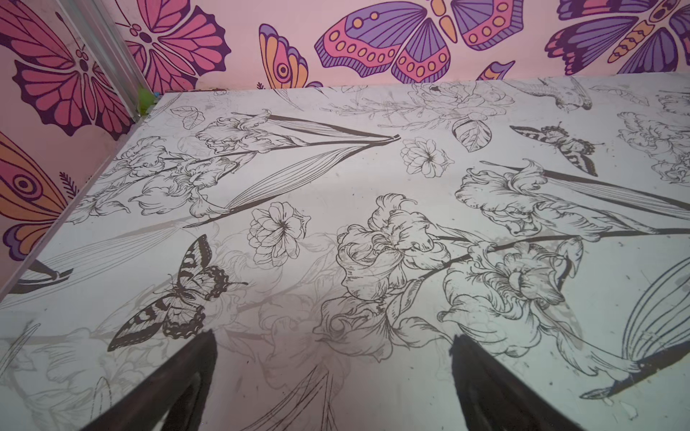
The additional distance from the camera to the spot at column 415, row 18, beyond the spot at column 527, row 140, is 67 millimeters.
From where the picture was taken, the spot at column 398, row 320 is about 166 millimeters away.
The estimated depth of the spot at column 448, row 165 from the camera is 262 millimeters.
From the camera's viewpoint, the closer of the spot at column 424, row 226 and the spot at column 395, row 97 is the spot at column 424, row 226.
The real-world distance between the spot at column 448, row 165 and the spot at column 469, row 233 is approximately 84 millimeters.
